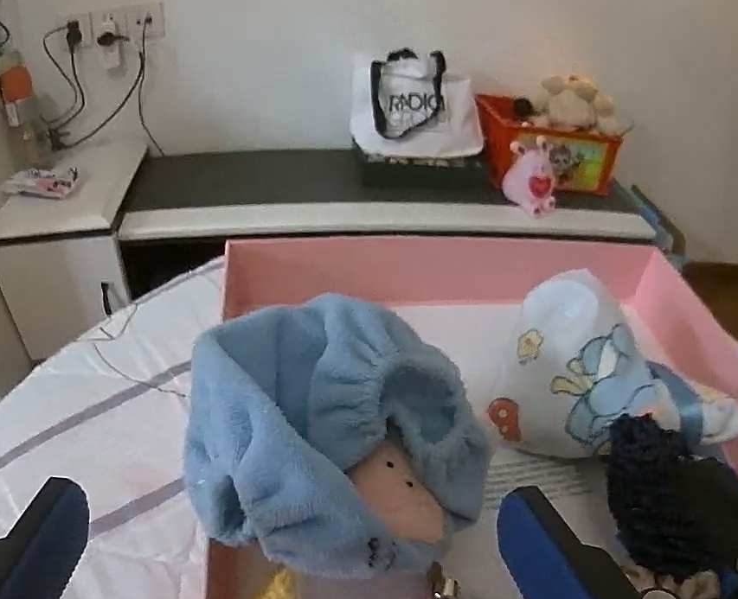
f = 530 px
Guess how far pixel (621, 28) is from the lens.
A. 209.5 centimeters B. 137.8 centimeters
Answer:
B
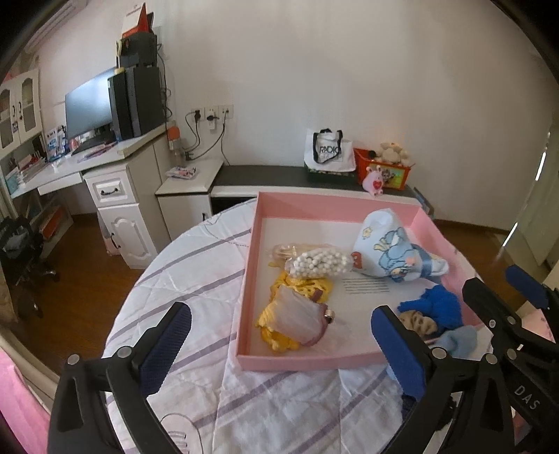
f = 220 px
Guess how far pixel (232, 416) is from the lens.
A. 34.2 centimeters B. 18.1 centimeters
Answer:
B
